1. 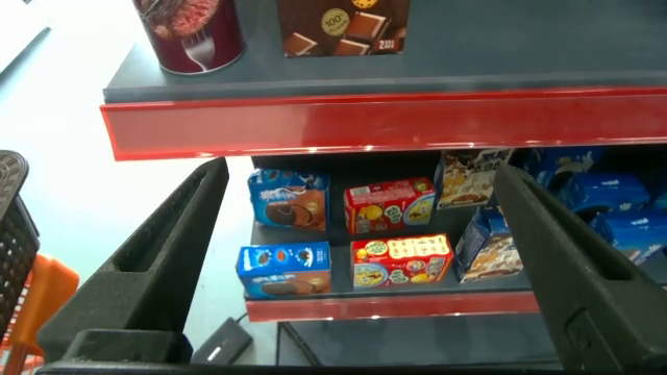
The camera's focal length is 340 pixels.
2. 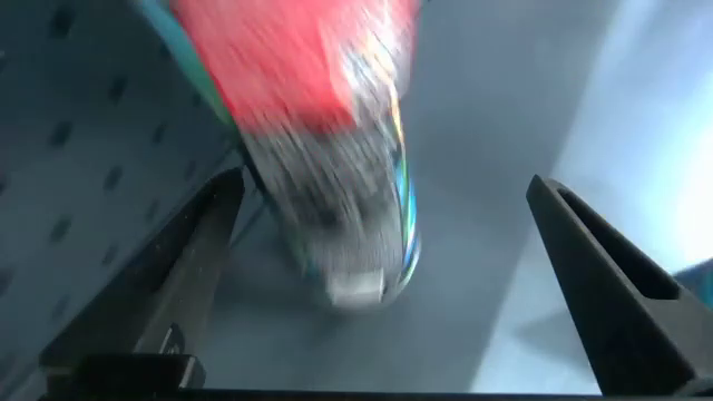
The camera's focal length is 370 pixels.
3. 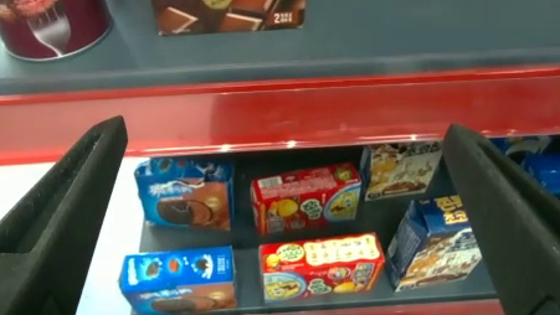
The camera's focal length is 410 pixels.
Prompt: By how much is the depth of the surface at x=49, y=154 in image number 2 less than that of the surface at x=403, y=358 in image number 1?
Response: 750 mm

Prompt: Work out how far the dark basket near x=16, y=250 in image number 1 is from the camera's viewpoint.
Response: 273 mm

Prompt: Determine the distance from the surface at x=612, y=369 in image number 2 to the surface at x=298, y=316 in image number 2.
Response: 144 mm

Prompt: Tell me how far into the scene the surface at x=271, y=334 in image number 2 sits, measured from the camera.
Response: 189 mm

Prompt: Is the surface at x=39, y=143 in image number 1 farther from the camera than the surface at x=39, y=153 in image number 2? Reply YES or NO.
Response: YES

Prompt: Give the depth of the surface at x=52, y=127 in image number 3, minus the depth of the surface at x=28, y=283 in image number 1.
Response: -69 mm

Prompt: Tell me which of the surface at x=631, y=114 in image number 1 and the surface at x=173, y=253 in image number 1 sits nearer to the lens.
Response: The surface at x=173, y=253 in image number 1

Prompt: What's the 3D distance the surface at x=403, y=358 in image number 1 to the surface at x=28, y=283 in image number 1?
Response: 802 mm

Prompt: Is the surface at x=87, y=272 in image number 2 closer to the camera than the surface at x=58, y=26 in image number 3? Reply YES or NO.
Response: YES

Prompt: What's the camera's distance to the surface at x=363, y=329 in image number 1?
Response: 908 mm

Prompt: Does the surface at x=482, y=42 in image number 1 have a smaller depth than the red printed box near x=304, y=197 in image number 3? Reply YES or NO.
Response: YES

